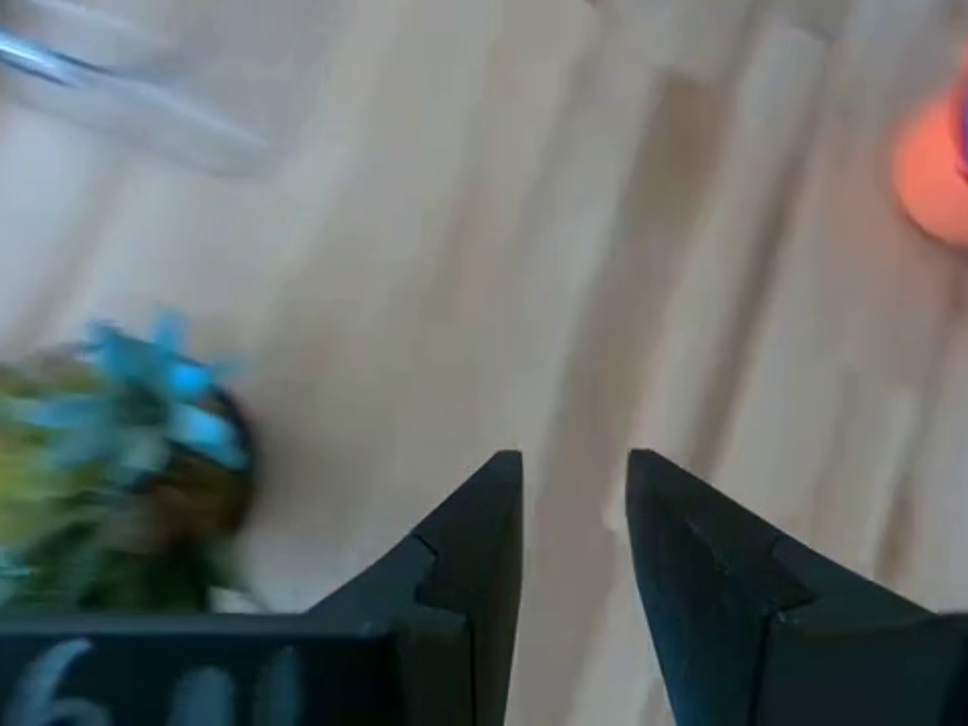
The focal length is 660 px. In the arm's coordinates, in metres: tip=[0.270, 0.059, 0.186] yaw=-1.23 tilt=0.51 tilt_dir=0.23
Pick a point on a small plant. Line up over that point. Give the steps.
Small plant: at (75, 464)
Going straight down, the gripper lands at: (519, 478)
Error right in the picture ≈ -0.138 m
Error up in the picture ≈ 0.005 m
Picture right, in the arm's axes = (cos(yaw), sin(yaw)) = (cos(-1.23), sin(-1.23)) = (0.334, -0.942)
Picture up, in the arm's axes = (-sin(yaw), cos(yaw)) = (0.942, 0.334)
Move = error right × picture right + error up × picture up = -0.138 × (0.334, -0.942) + 0.005 × (0.942, 0.334) = (-0.041, 0.132) m
Target = tip + move = (0.270, 0.059) + (-0.041, 0.132) = (0.229, 0.191) m
Length of the move = √((-0.041)² + 0.132²) = 0.138 m
Lined up before the move (within 0.02 m)? 0.138 ≥ 0.02, so no
